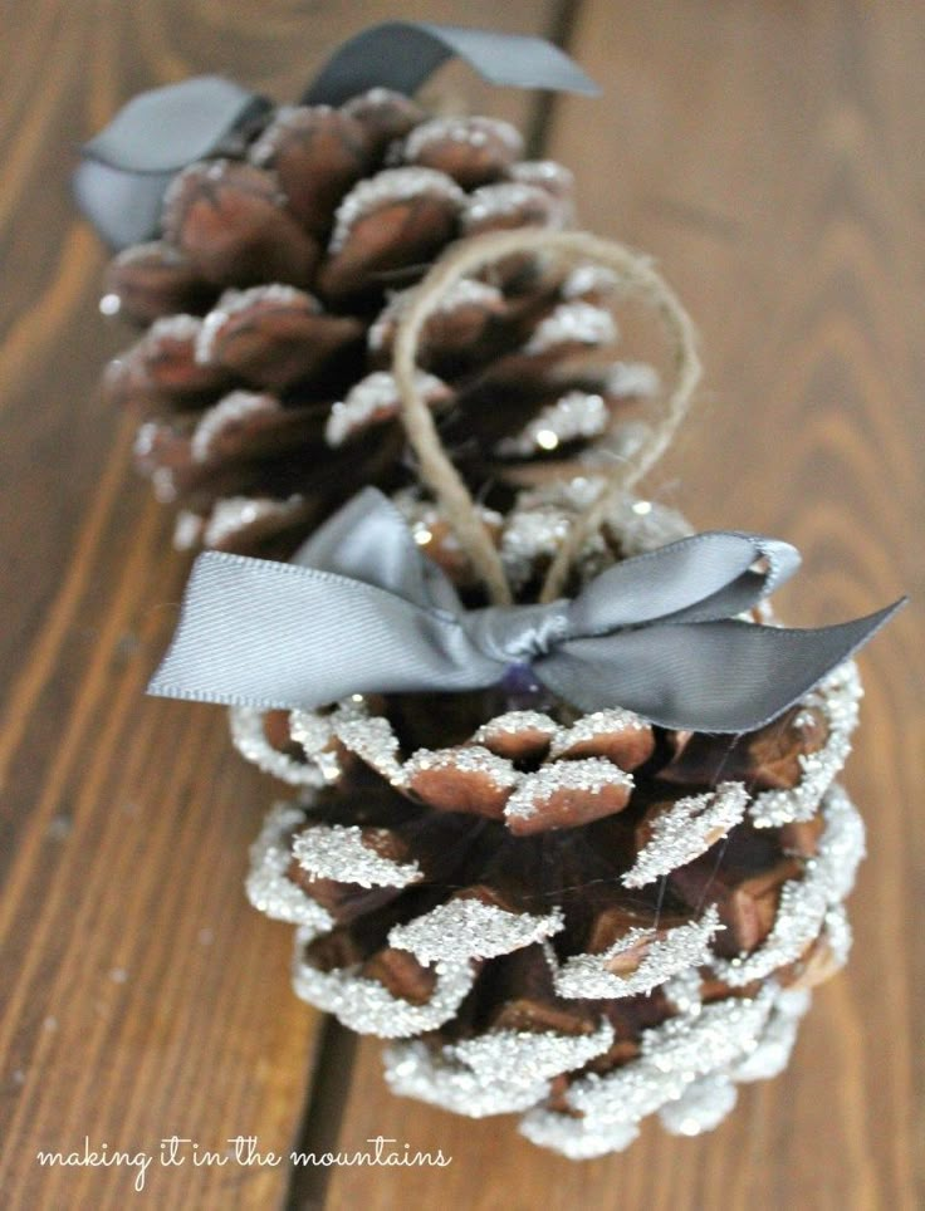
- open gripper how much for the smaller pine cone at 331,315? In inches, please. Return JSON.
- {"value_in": 2.8}
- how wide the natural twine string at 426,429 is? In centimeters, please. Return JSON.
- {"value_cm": 3.7}
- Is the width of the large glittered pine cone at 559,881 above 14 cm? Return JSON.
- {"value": false}
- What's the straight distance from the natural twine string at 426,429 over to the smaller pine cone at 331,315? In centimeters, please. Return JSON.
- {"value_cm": 3.0}
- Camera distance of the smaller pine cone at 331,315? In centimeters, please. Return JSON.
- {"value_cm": 24.2}
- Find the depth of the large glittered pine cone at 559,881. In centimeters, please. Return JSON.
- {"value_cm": 20.5}
